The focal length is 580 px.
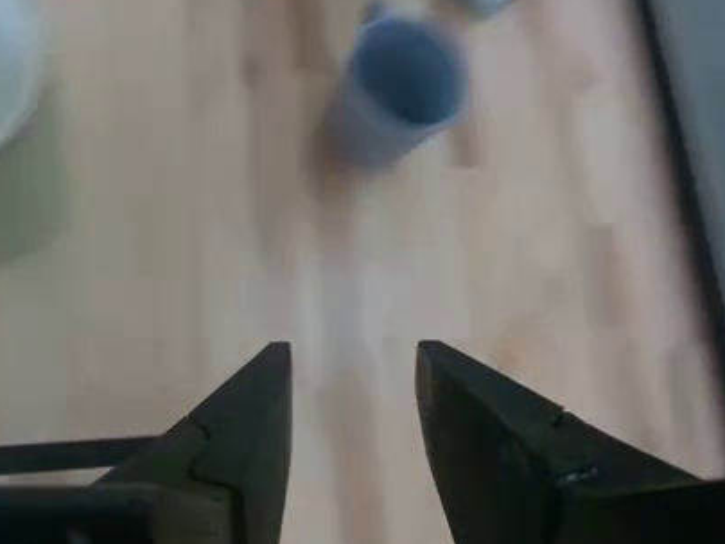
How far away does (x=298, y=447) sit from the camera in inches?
16.89

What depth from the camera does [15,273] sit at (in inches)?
15.35

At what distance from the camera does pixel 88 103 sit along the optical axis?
0.430 meters

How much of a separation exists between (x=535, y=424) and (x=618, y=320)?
505mm

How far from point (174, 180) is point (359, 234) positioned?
15.4 centimetres

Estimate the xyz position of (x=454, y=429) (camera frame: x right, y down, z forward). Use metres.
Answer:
(0.013, 0.023, 0.089)

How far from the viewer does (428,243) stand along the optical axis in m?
0.495

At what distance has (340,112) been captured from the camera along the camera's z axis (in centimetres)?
44.3

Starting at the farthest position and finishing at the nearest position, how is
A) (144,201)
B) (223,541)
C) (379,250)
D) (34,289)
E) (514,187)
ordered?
(514,187)
(379,250)
(144,201)
(34,289)
(223,541)

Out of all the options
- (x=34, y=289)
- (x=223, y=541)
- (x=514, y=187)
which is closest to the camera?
(x=223, y=541)

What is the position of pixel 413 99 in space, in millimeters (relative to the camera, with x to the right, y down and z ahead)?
(40, -139, 472)

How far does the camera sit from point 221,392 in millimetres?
80

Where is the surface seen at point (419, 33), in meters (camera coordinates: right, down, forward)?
(0.039, -0.172, 0.422)

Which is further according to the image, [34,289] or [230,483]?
[34,289]

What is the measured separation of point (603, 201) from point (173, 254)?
1.275ft

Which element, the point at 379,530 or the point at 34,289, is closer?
the point at 34,289

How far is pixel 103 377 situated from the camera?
39.5 centimetres

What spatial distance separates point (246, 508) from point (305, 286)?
1.288 feet

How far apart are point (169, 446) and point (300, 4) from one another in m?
0.509

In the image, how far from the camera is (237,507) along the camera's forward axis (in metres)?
0.060

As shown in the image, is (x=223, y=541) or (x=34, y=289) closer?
(x=223, y=541)

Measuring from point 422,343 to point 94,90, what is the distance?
0.413 m

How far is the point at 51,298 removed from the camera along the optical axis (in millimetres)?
394
